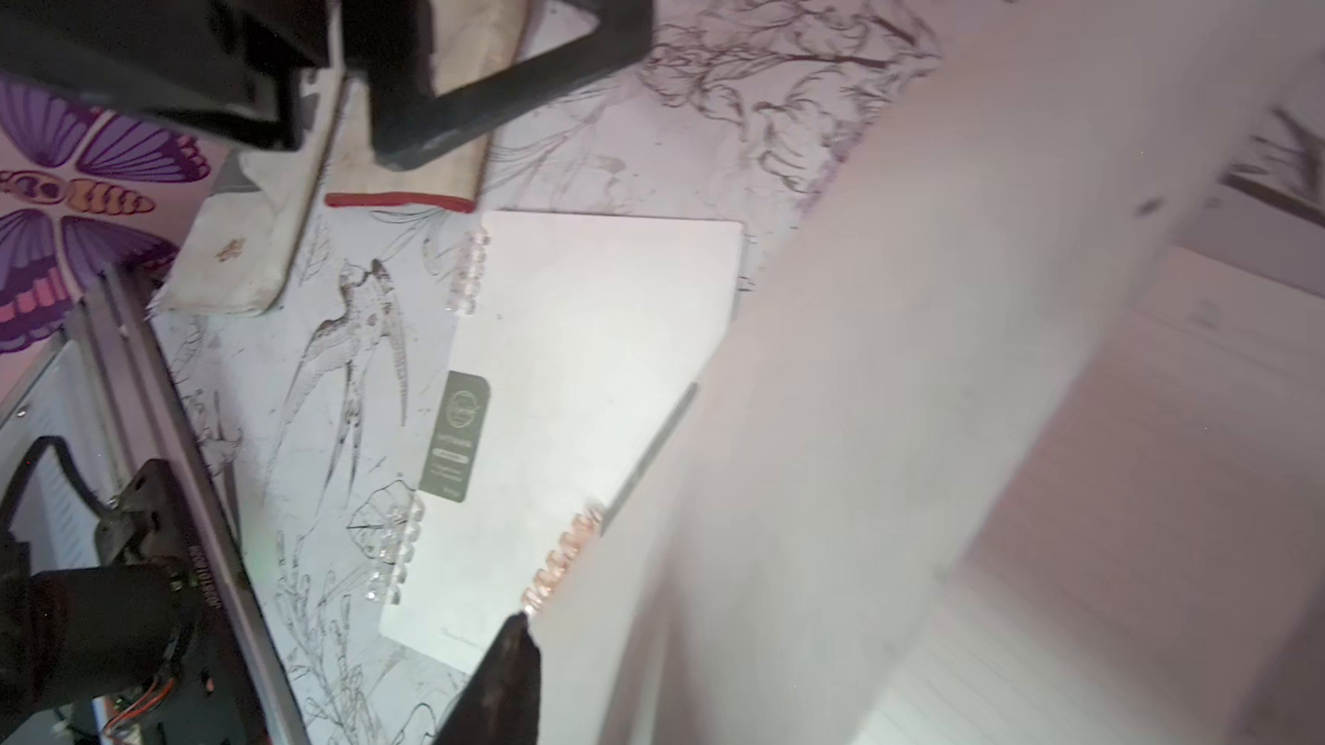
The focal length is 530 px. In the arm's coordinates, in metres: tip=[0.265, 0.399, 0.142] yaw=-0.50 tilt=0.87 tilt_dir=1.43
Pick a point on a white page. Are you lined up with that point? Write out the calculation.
White page: pixel (1196, 487)
Where the gripper would land if it went straight down: (746, 590)
Error right in the picture ~ 0.144 m
Error up in the picture ~ 0.033 m
Picture right, in the arm's axes = (cos(yaw), sin(yaw)) = (cos(-0.50), sin(-0.50)) = (0.878, -0.479)
Picture up, in the arm's axes = (-sin(yaw), cos(yaw)) = (0.479, 0.878)
Move = error right * picture right + error up * picture up = 0.144 * (0.878, -0.479) + 0.033 * (0.479, 0.878) = (0.142, -0.040) m
Goal = tip + move = (0.265, 0.399) + (0.142, -0.040) = (0.407, 0.359) m
Length of the move = sqrt(0.142**2 + (-0.040)**2) = 0.148 m
Lined up (within 0.02 m)? 0.148 >= 0.02, so no
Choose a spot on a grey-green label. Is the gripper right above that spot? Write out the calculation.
Grey-green label: pixel (466, 397)
Where the gripper would land if it went straight down: (746, 590)
Error right in the picture ~ -0.142 m
Error up in the picture ~ 0.084 m
Picture right, in the arm's axes = (cos(yaw), sin(yaw)) = (cos(-0.50), sin(-0.50)) = (0.878, -0.479)
Picture up, in the arm's axes = (-sin(yaw), cos(yaw)) = (0.479, 0.878)
Move = error right * picture right + error up * picture up = -0.142 * (0.878, -0.479) + 0.084 * (0.479, 0.878) = (-0.084, 0.142) m
Goal = tip + move = (0.265, 0.399) + (-0.084, 0.142) = (0.181, 0.541) m
Length of the move = sqrt((-0.084)**2 + 0.142**2) = 0.165 m
Lined up (within 0.02 m)? 0.165 >= 0.02, so no
